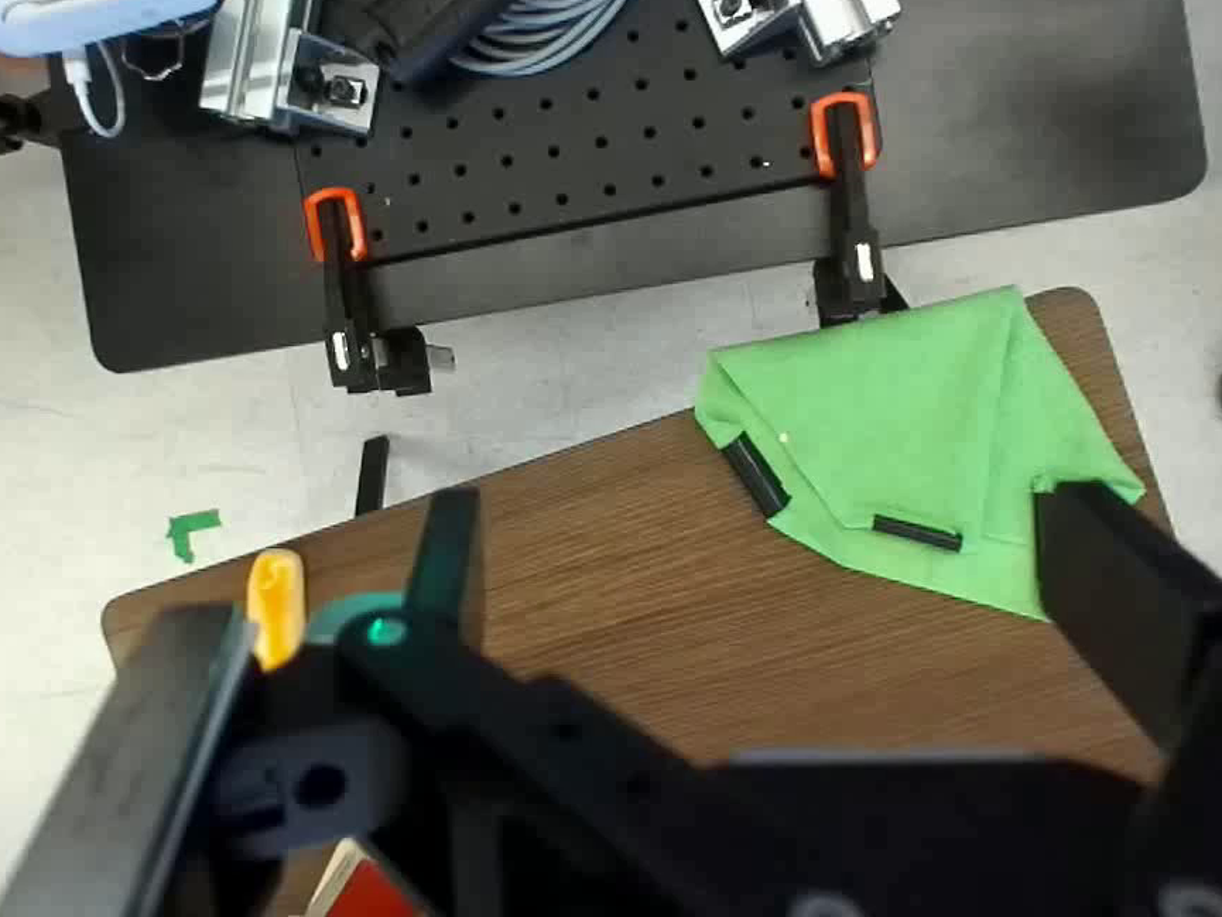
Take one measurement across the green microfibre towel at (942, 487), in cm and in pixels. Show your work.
Real span ≈ 19.4 cm
Endpoints: (839, 328), (1026, 615)
Apparent span = √((1026 - 839)² + (615 - 328)²) = 343 px
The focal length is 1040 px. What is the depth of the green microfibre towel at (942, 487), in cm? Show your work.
Depth = focal length × real span / apparent span = 1040 × 19.4 / 343 = 58.8 cm
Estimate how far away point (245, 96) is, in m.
0.536
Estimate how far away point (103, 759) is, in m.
0.093
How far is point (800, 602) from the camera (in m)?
0.608
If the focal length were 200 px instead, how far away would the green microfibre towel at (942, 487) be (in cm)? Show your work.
Depth = focal length × real span / apparent span = 200 × 19.4 / 343 = 11.3 cm
